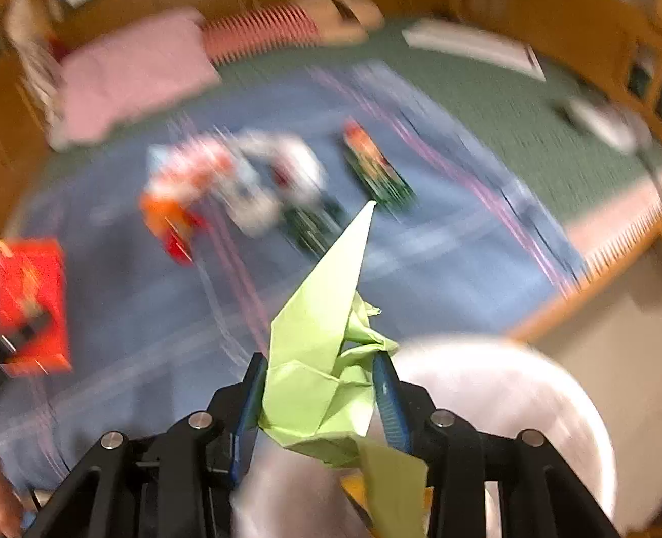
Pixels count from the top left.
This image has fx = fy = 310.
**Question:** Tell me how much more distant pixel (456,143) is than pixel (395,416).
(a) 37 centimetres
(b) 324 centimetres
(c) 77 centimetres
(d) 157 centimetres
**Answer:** (a)

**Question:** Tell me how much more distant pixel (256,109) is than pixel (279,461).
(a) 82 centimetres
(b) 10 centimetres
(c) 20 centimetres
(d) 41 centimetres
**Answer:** (d)

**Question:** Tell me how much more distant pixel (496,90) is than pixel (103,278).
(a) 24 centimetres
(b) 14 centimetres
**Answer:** (a)

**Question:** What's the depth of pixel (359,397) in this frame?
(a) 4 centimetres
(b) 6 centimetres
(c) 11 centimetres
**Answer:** (c)

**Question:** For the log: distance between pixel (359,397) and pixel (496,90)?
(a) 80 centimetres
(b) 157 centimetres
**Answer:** (a)

